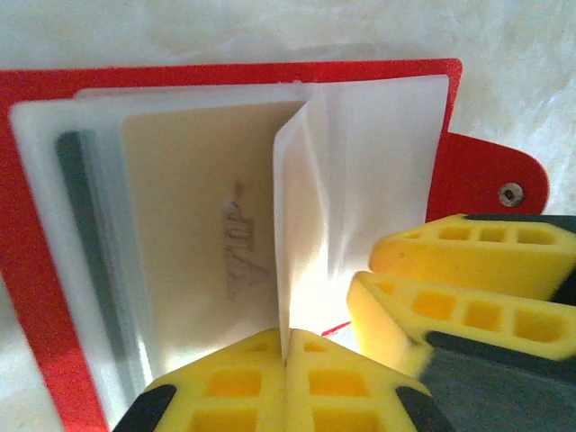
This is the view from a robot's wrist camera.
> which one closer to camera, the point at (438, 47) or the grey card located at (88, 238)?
the grey card located at (88, 238)
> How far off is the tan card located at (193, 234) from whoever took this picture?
10.0 centimetres
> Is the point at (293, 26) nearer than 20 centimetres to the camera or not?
yes
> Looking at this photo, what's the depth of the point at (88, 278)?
8.7 centimetres
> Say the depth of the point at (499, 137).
19.3 centimetres
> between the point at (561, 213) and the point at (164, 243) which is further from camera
the point at (561, 213)
